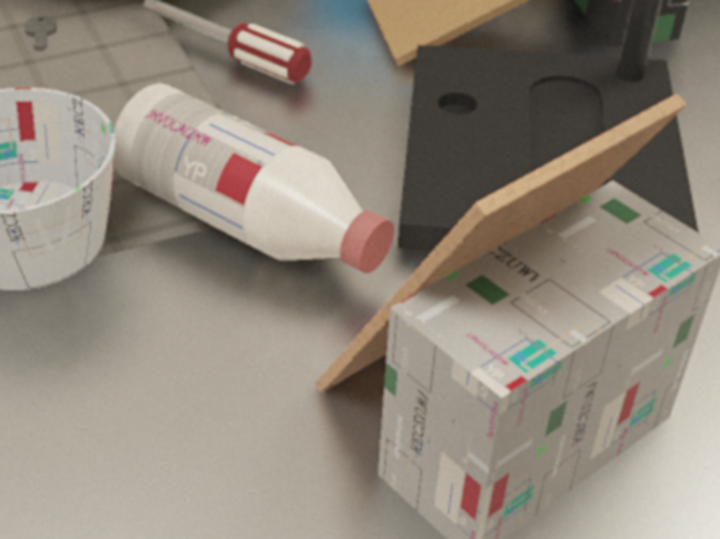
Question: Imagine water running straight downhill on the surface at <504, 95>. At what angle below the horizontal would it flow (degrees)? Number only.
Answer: 0

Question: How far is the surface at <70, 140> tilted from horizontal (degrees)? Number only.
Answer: 78

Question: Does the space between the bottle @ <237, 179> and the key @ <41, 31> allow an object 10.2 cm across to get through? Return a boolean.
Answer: true

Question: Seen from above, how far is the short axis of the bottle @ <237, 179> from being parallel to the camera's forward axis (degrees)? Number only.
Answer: 37

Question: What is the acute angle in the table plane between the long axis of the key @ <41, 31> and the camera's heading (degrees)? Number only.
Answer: 11

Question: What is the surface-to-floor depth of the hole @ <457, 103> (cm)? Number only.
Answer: 0.9

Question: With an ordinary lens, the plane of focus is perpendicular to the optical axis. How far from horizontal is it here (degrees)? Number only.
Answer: 49

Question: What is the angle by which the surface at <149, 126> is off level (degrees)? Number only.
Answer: 37

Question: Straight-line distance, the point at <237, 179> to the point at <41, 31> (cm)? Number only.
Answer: 27.6

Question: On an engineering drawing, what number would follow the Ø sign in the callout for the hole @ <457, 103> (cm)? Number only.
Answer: 2.4

